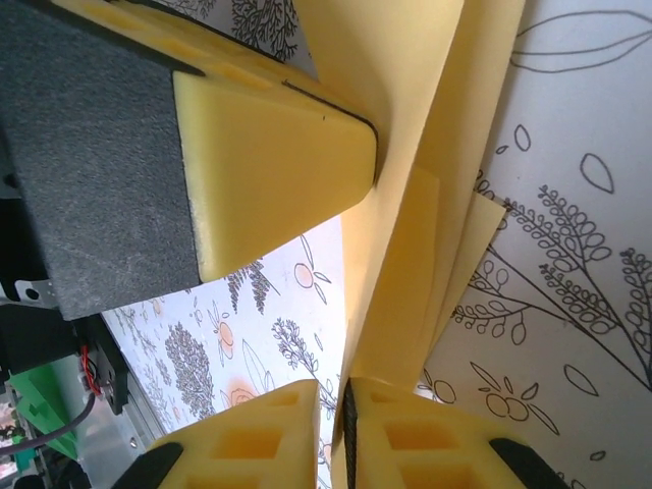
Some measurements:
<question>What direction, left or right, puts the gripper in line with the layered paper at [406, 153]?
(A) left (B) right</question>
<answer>(B)</answer>
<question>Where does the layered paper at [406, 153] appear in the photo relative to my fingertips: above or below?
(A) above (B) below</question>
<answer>(A)</answer>
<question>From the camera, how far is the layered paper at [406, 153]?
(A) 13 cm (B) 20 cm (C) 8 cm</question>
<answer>(C)</answer>
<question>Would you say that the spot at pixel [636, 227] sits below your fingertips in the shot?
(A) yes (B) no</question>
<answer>(B)</answer>
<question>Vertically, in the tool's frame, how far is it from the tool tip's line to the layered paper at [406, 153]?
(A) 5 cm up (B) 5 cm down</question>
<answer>(A)</answer>
